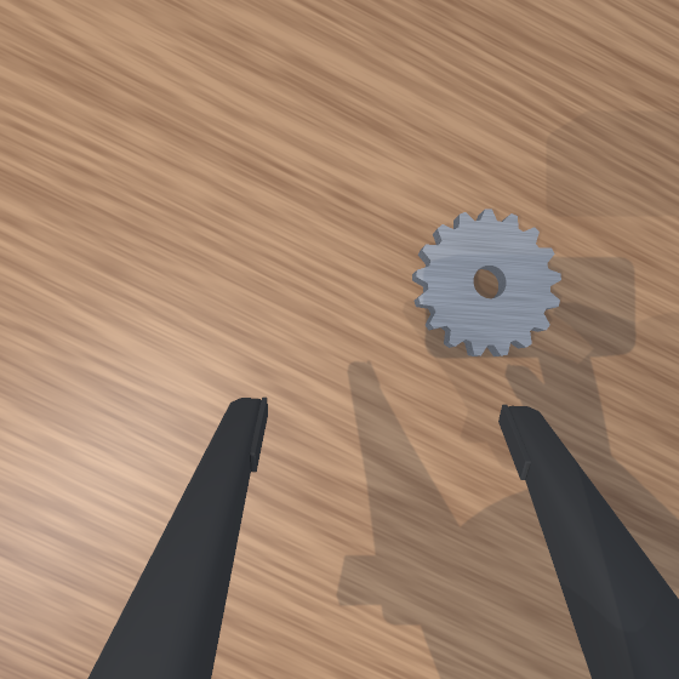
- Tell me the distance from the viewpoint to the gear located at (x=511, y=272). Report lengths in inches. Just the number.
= 8.1
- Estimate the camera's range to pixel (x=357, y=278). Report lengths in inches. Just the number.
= 8.2
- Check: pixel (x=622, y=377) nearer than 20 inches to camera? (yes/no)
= Yes.
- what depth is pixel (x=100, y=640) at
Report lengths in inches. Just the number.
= 7.5
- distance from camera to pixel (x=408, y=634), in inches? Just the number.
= 7.8
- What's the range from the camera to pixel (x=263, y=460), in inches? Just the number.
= 7.9
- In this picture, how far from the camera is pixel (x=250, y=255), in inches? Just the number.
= 8.1
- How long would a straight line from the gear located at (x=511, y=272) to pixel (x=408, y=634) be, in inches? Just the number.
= 5.8
